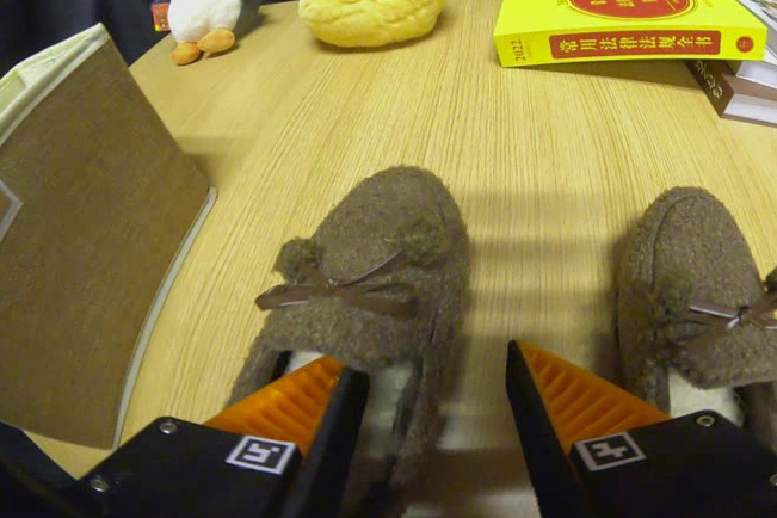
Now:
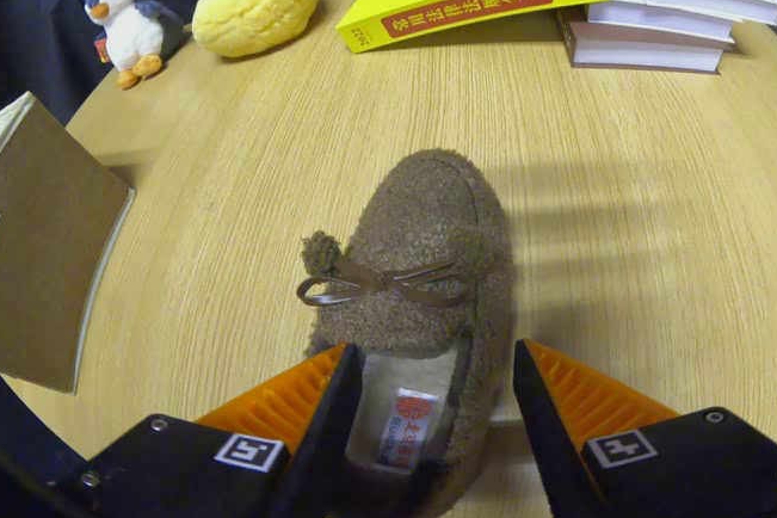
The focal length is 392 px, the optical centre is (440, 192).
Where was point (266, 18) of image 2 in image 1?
[403, 8]
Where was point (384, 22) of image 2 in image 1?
[552, 40]
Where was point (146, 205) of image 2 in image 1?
[239, 211]
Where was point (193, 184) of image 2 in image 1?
[316, 192]
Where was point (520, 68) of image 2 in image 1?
[679, 111]
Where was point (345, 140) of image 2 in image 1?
[530, 162]
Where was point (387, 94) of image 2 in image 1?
[560, 118]
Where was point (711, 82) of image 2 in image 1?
out of view
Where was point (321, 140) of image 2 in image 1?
[500, 158]
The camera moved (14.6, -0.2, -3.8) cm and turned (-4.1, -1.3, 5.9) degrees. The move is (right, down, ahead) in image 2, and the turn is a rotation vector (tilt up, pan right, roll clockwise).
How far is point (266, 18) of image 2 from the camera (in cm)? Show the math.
In image 1: (403, 8)
Lens distortion: too large to triangulate
Depth ≈ 37.4 cm
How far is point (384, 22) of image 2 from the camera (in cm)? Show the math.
In image 1: (552, 40)
Lens distortion: too large to triangulate
Depth ≈ 34.6 cm
